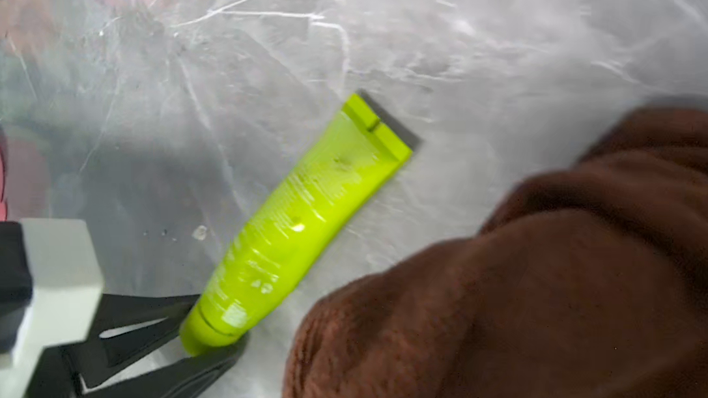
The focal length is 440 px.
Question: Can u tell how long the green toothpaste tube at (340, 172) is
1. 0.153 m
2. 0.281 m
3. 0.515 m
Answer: 1. 0.153 m

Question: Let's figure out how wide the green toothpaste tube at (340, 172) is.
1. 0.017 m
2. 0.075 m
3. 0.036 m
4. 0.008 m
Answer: 3. 0.036 m

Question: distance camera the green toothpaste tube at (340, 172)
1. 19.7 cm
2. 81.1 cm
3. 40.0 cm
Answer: 1. 19.7 cm

